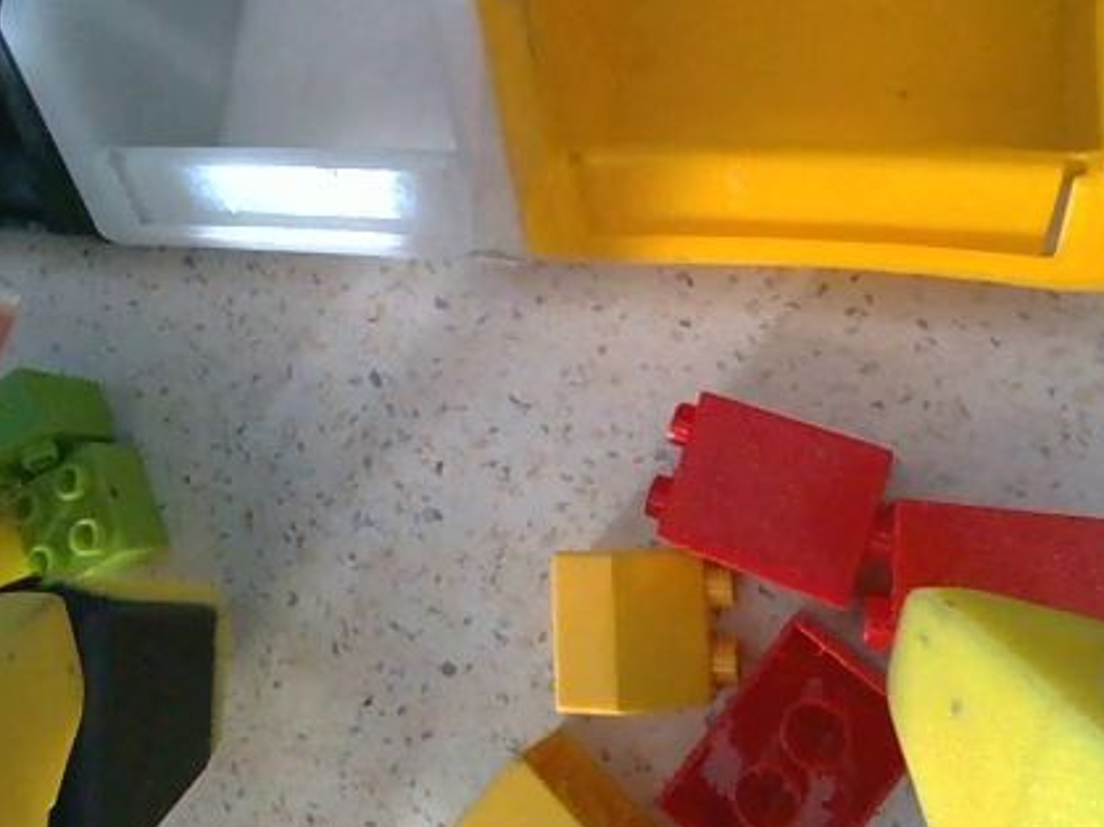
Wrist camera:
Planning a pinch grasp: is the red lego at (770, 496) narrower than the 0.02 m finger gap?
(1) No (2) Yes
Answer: (1)
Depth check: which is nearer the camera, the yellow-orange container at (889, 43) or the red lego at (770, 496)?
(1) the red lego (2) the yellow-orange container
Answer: (1)
